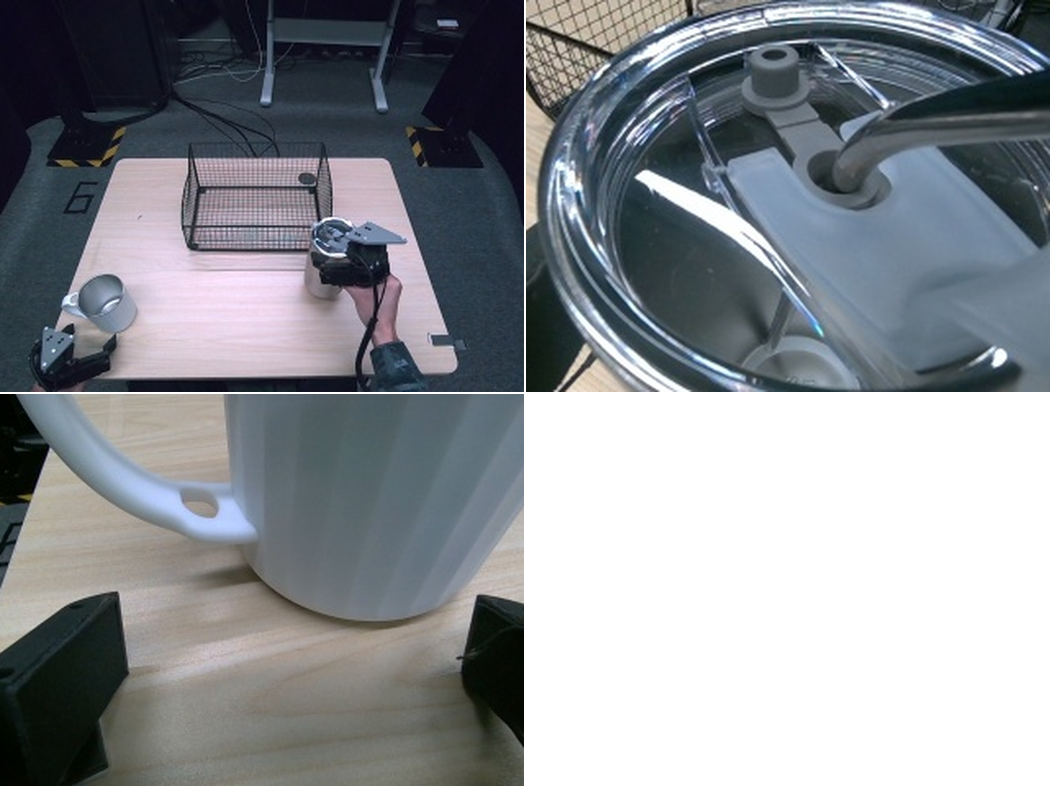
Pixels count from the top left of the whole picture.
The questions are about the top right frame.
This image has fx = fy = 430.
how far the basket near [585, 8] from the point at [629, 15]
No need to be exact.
6cm

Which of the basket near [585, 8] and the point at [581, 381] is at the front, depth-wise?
The point at [581, 381]

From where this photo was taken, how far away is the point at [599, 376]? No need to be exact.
23cm

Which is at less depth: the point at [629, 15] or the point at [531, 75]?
The point at [531, 75]

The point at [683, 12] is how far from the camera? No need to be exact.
50cm

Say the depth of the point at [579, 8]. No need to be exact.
50cm

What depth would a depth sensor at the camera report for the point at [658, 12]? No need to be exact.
49cm

